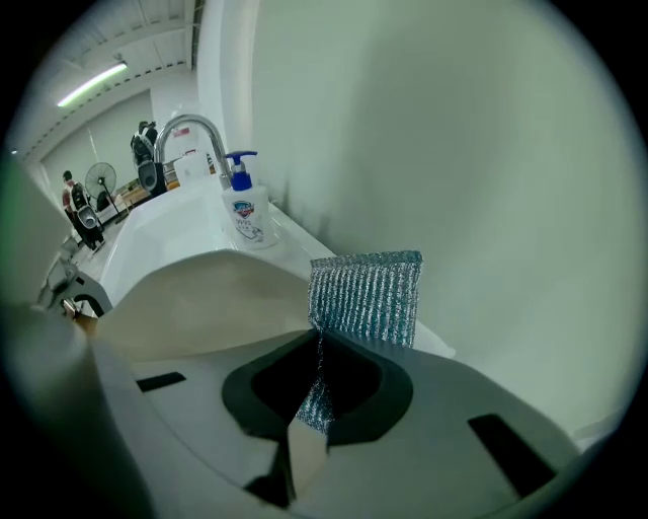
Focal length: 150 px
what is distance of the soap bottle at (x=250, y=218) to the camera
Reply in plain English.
The depth is 22.9 centimetres.
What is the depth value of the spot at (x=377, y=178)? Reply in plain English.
24.1 centimetres from the camera.
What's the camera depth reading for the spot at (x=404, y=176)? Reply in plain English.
It's about 20.2 centimetres away.
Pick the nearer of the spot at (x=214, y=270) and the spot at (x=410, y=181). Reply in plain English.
That would be the spot at (x=214, y=270).
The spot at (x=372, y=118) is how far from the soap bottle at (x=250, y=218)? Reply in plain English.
About 25.6 centimetres apart.
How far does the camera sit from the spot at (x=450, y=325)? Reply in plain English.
22.2 centimetres.
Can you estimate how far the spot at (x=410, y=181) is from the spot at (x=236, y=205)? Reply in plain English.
26.7 centimetres or so.
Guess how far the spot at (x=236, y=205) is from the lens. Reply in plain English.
Approximately 21.1 centimetres.
